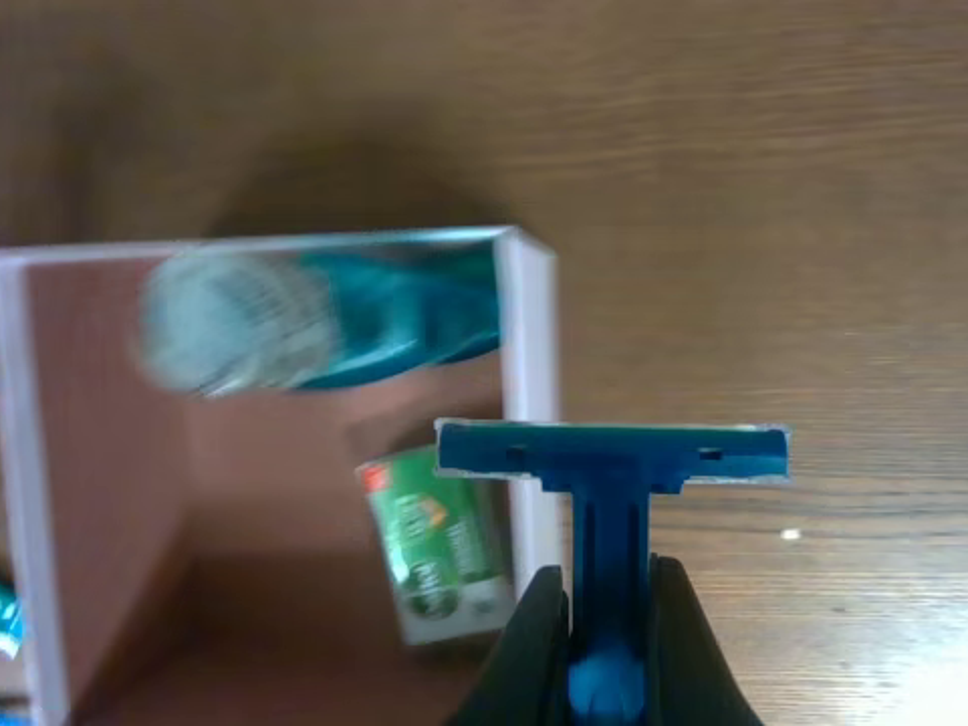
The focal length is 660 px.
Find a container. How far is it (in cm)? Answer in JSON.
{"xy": [198, 563], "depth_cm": 33.4}
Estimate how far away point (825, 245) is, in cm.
29.1
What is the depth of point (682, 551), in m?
0.309
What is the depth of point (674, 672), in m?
0.064
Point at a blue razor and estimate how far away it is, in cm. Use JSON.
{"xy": [612, 464], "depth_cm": 8.0}
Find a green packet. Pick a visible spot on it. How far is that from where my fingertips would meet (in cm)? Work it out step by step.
Where the fingertips would meet: at (579, 601), depth: about 9.5 cm
Green packet: at (432, 511), depth: about 29.0 cm
Ahead = object depth - fingertip depth = 29.0 - 9.5 = 19.5 cm
Right of the fingertips: about -6.6 cm
Down from the fingertips: about 3.2 cm
Distance = sqrt(ahead^2 + right^2 + down^2) = sqrt(19.5^2 + (-6.6)^2 + 3.2^2) = 20.8 cm
